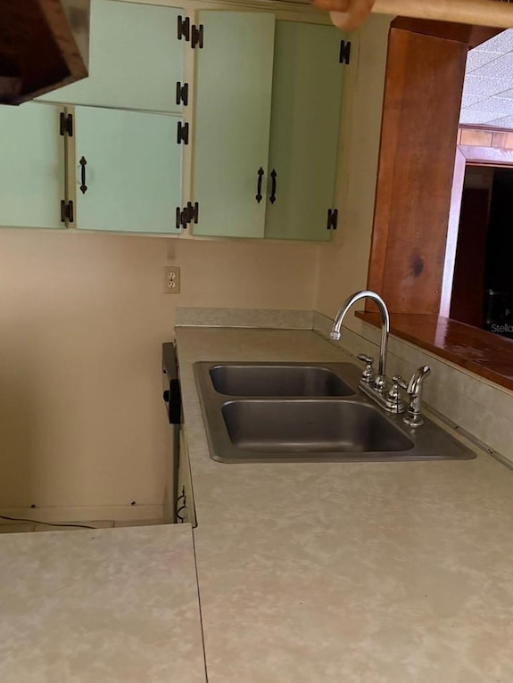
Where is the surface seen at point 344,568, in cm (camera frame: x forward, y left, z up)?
(77, -12, -31)

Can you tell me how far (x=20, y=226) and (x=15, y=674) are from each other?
173 centimetres

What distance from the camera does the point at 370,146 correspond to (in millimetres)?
1868

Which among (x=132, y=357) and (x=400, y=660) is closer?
(x=400, y=660)

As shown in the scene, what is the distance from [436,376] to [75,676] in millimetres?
1092

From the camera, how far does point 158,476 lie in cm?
255

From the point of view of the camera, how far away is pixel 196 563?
2.51ft

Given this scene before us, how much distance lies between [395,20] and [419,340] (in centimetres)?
100

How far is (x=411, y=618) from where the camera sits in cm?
68

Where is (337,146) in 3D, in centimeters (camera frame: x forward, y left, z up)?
(214, -32, 77)

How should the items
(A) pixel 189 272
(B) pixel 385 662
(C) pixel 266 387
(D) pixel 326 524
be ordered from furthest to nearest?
(A) pixel 189 272, (C) pixel 266 387, (D) pixel 326 524, (B) pixel 385 662

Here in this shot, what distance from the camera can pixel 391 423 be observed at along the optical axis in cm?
135

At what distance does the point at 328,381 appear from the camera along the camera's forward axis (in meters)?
1.84

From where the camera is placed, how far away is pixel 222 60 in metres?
1.98

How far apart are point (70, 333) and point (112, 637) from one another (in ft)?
6.22

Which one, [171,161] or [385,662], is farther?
[171,161]

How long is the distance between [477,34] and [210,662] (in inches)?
70.4

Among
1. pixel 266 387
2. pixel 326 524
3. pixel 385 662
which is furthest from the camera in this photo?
pixel 266 387

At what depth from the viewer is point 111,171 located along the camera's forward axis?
2001 millimetres

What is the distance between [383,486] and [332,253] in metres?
1.43

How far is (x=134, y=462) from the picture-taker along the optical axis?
2.52 meters

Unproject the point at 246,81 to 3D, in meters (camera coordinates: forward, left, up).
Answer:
(2.01, 0.04, 0.96)

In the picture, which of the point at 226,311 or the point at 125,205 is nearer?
the point at 125,205
